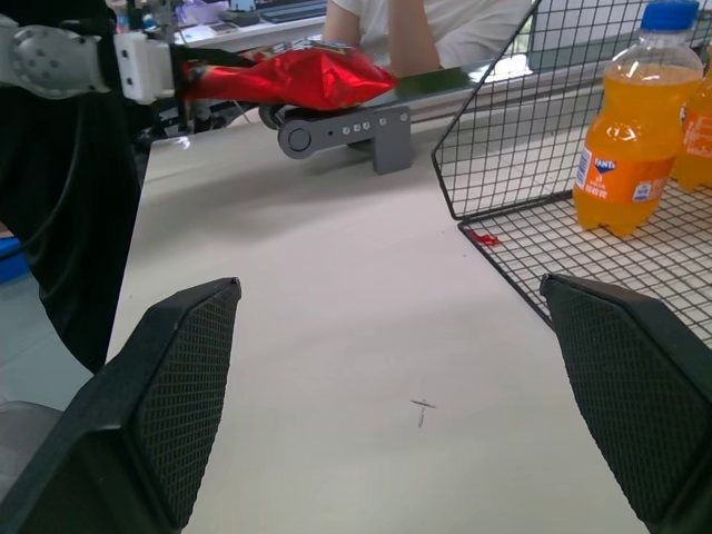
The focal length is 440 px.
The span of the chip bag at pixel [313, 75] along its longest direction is 19.0 centimetres.
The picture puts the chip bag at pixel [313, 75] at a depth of 40.8 centimetres.
